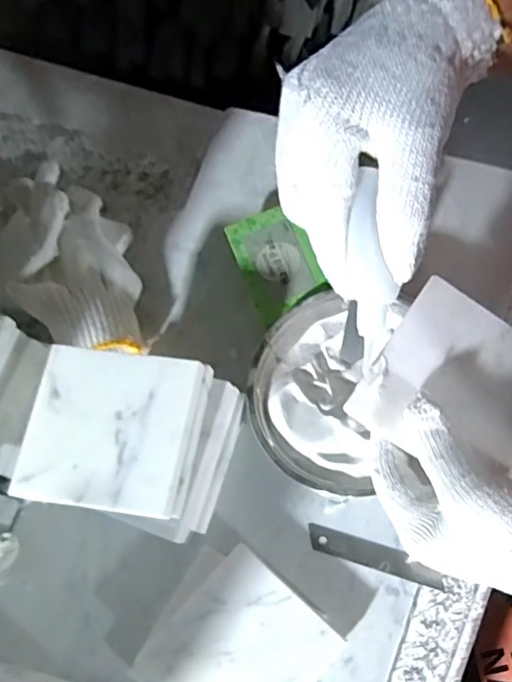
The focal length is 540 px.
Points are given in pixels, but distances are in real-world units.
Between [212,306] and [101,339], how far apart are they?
8.7 centimetres

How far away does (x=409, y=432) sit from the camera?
285 mm

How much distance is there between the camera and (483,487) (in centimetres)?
24.6

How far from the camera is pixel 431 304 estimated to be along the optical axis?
32.3cm

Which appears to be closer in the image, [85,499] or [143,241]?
[85,499]

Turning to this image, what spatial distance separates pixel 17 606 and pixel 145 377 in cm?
20.1

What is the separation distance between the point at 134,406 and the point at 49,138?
34.8 centimetres

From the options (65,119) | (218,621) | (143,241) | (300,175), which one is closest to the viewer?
(300,175)

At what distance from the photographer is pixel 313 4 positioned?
147.0 centimetres

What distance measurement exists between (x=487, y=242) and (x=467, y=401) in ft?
0.624

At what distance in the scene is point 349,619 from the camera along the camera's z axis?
1.092ft

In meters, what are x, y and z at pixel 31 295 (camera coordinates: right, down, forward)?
(-0.154, -0.020, 0.464)

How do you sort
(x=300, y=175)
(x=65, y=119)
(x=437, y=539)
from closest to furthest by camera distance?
(x=437, y=539) → (x=300, y=175) → (x=65, y=119)

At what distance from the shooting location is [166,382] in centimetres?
36.2

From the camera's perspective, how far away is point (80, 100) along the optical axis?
63.7 centimetres

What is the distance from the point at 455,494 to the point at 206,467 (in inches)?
6.67

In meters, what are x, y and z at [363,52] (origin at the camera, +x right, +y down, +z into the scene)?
(0.052, -0.118, 0.269)

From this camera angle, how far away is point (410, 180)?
0.266 meters

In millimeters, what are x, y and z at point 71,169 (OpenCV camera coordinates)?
(-150, -135, 591)

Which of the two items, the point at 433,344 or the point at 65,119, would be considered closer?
the point at 433,344

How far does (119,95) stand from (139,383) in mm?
356

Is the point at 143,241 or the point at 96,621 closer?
the point at 96,621

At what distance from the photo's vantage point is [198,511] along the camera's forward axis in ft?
1.163
